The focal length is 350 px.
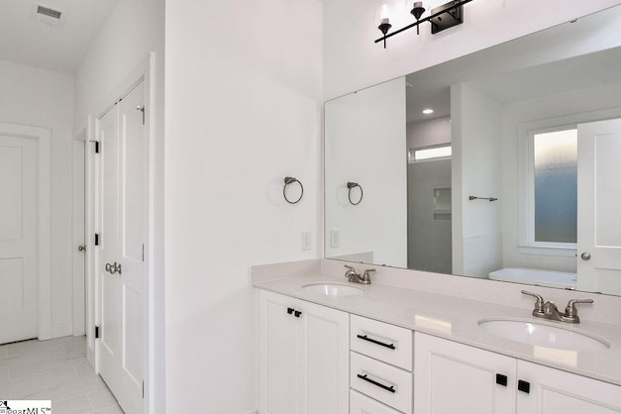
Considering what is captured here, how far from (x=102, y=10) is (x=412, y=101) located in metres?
2.28

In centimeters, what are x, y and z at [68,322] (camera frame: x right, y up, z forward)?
(-255, -122, 369)

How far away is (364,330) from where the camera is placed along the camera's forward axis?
1460 millimetres

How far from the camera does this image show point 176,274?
5.85 ft

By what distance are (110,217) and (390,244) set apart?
1989 millimetres

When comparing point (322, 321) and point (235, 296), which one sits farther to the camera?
point (235, 296)

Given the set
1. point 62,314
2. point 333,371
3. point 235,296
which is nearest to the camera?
point 333,371

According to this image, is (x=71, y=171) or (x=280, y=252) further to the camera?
(x=71, y=171)

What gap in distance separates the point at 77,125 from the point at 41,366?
222 cm

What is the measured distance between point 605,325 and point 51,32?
3947 mm

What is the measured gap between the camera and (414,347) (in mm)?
1286

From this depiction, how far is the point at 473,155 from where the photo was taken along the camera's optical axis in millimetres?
1778

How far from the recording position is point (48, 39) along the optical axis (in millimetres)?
2909

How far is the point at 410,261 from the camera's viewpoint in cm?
198

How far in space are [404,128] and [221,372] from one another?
175 cm

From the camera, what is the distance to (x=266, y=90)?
2.17 m

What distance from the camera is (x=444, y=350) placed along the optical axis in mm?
1199

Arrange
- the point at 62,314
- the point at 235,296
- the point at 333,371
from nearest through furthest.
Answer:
the point at 333,371
the point at 235,296
the point at 62,314

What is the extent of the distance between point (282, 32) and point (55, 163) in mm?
2858

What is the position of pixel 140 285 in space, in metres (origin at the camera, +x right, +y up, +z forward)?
(-0.98, -0.45, 2.01)

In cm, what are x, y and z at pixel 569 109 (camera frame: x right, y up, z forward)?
(110, 41, 148)

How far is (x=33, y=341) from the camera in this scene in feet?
11.5

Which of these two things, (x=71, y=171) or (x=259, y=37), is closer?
(x=259, y=37)
